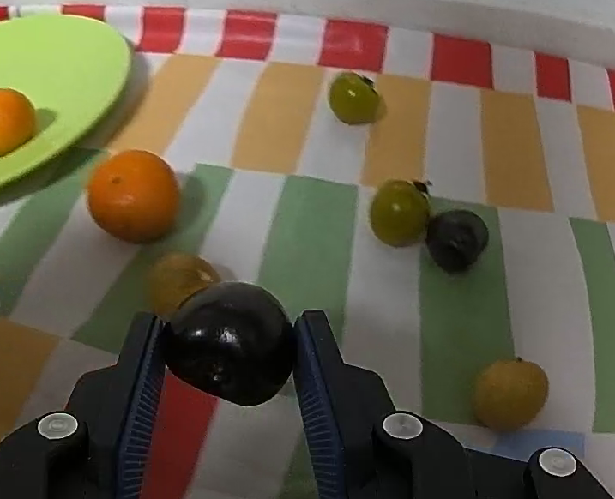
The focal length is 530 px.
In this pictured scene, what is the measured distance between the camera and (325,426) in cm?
8.8

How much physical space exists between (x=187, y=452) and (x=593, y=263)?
0.642ft

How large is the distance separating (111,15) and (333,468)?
36.8 centimetres

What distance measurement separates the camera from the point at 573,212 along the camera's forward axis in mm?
250

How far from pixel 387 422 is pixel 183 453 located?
0.108 metres

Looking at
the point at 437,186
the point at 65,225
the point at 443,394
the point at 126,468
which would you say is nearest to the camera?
the point at 126,468

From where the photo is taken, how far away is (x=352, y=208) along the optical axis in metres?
0.247

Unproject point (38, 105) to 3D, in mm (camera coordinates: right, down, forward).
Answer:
(-168, -88, 292)

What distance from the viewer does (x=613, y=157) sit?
278 millimetres

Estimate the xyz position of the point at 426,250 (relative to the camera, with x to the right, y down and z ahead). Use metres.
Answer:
(0.053, 0.001, 0.232)

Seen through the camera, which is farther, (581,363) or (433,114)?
(433,114)

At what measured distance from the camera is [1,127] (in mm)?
241

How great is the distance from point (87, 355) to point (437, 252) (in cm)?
14.7

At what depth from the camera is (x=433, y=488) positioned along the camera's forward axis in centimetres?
7.0

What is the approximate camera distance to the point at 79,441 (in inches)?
2.94

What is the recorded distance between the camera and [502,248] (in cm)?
23.4

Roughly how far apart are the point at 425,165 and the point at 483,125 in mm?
56

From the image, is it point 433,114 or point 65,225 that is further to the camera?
point 433,114

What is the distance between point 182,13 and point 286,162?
0.163 metres

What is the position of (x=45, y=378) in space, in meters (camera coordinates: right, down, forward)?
(-0.099, 0.053, 0.182)

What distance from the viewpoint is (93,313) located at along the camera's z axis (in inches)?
8.03

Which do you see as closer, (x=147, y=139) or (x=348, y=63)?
(x=147, y=139)

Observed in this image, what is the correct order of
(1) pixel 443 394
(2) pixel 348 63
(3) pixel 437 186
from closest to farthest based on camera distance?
(1) pixel 443 394
(3) pixel 437 186
(2) pixel 348 63
